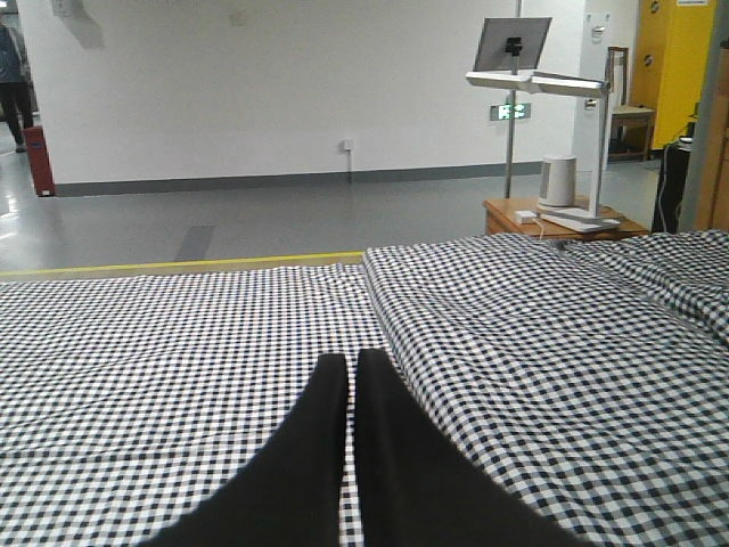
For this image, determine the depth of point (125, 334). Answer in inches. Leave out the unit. 46.7
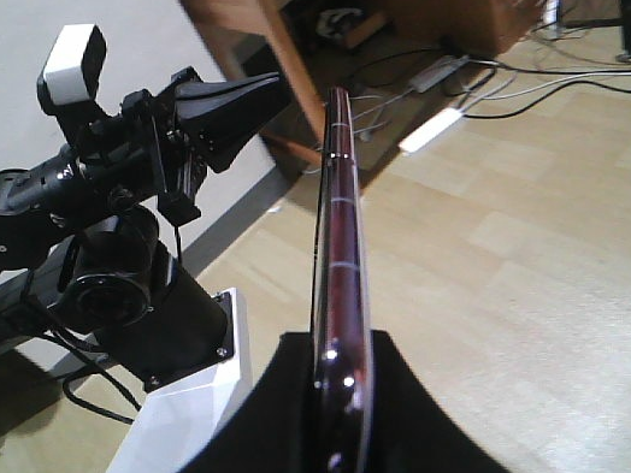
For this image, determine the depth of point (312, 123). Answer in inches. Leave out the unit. 64.3
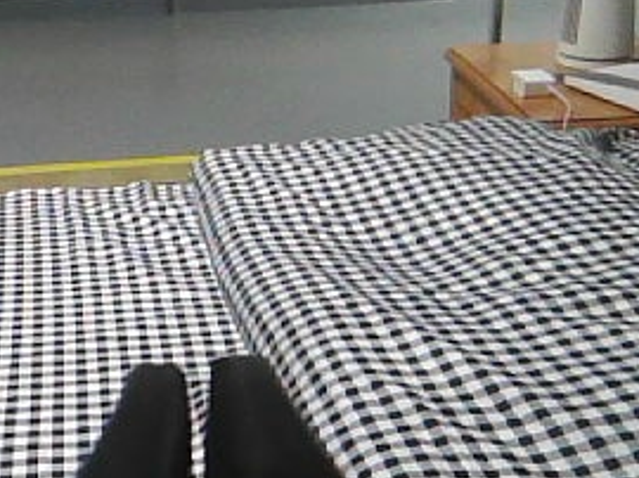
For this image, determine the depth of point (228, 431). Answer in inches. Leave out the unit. 4.1
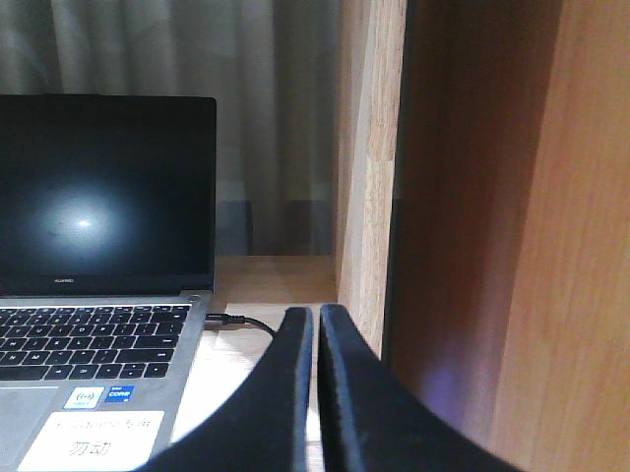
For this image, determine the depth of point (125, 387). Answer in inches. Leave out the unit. 14.7
